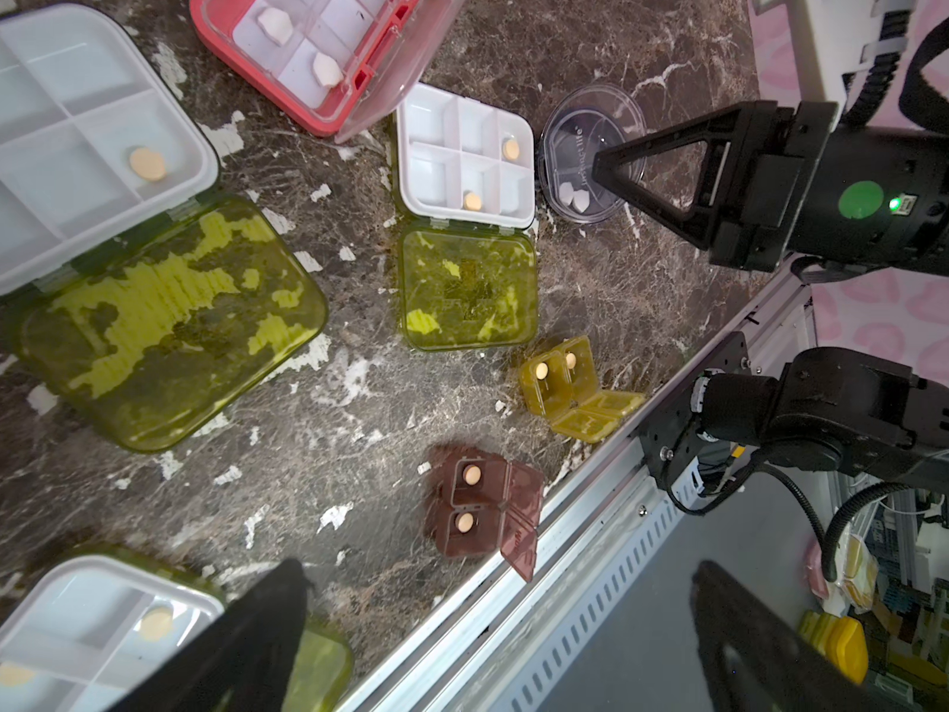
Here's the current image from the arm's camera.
How far to the side of the end effector does the white tray near (452, 132) lie?
[A] 25 millimeters to the right [B] 25 millimeters to the left
B
Ignoring left-right and up-down, how far ahead of the fingers along the gripper's axis is the white tray near (452, 132)?
[A] 342 millimeters [B] 113 millimeters [C] 197 millimeters
C
